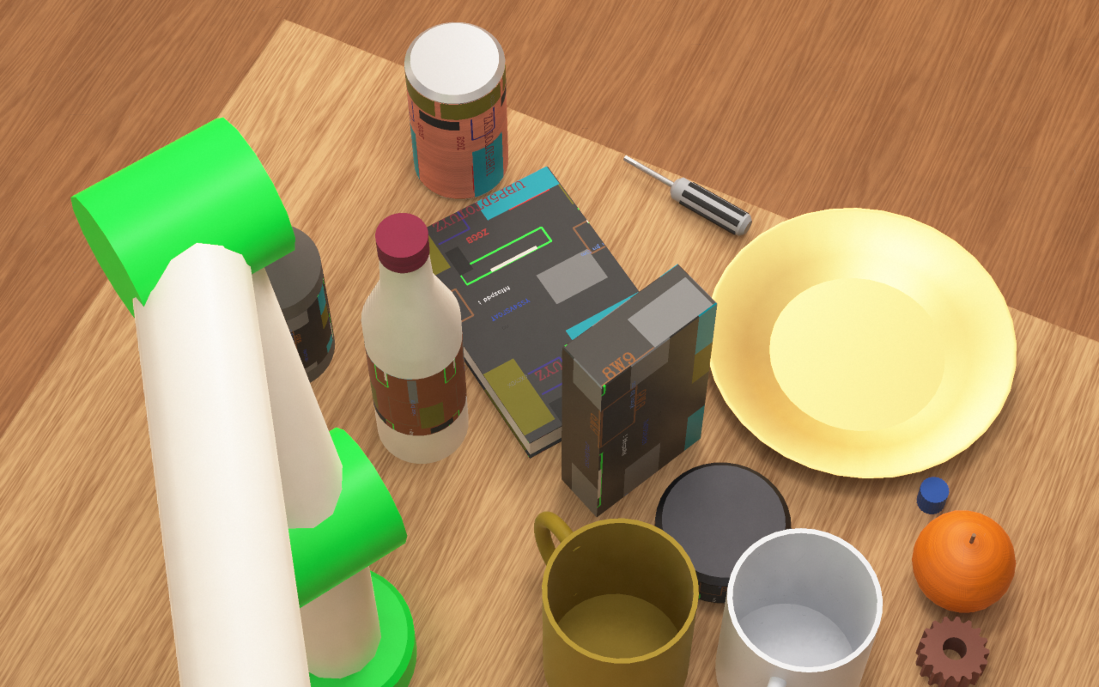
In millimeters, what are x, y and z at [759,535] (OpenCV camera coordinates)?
(130, 119, 1387)

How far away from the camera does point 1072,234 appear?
2.265 meters

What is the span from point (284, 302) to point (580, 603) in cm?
26.3

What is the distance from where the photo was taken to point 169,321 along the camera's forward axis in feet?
3.362

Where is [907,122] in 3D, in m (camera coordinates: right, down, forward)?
(0.373, -0.231, 2.333)

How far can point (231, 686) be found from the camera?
96.6 cm

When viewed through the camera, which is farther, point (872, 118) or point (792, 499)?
point (872, 118)

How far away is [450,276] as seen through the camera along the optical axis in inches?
58.82

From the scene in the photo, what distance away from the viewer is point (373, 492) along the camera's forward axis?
118.9 centimetres

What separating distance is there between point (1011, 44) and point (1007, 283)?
29.9cm

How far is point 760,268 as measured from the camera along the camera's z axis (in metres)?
1.503

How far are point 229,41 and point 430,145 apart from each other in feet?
3.104

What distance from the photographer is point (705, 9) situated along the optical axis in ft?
7.893

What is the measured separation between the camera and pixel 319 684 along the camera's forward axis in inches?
52.75

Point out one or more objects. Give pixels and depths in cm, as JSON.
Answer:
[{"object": "box", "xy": [635, 389], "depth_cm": 131.6}, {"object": "screwdriver", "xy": [702, 202], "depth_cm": 152.9}]

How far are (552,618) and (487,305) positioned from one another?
277 millimetres

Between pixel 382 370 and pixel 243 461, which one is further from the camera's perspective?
pixel 382 370

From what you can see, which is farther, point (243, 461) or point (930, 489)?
point (930, 489)
